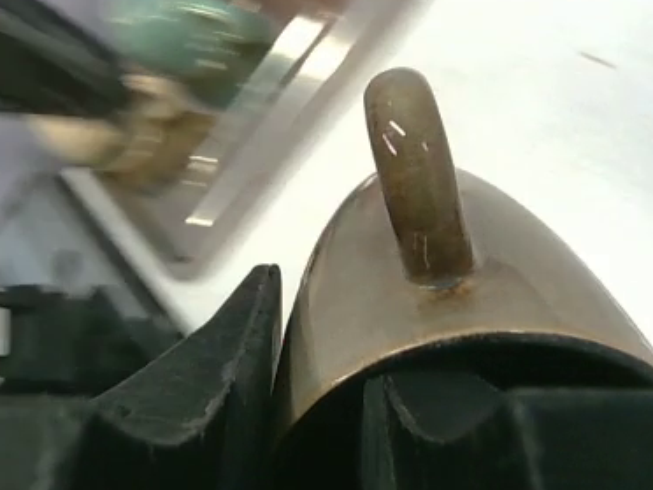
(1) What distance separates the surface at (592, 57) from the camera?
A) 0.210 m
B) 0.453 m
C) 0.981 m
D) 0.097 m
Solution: B)
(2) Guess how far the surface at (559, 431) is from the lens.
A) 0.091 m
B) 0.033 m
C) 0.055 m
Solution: B)
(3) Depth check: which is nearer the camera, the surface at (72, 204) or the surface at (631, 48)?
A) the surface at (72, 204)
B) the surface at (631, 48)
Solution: B)
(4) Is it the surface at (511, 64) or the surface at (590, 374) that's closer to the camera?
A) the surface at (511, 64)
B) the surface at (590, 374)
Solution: B)
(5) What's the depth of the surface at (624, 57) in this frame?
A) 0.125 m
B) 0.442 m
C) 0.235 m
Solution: B)
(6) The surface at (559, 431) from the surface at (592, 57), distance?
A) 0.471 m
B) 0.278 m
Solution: A)
